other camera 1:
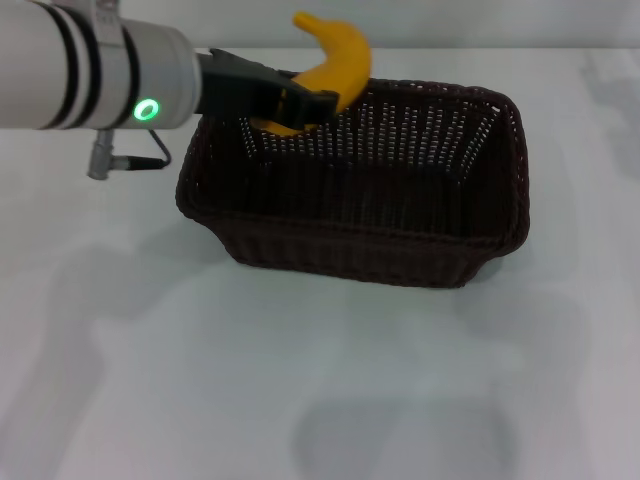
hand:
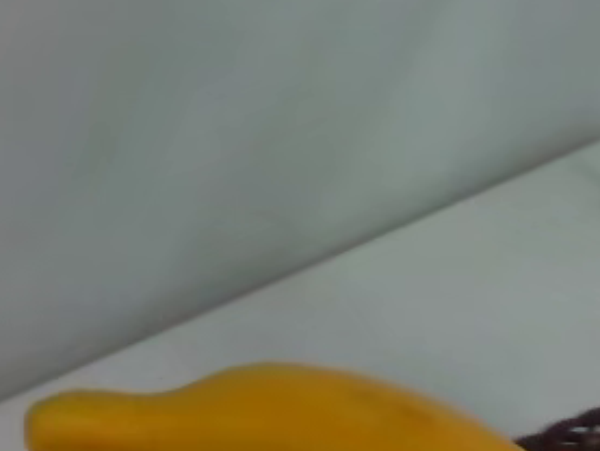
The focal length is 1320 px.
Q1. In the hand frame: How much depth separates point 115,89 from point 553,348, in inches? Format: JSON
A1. {"answer_in": 4.2}

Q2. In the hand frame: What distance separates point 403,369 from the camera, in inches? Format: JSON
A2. {"answer_in": 24.6}

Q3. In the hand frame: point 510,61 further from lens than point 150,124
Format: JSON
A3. {"answer": true}

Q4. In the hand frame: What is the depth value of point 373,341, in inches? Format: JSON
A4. {"answer_in": 25.2}

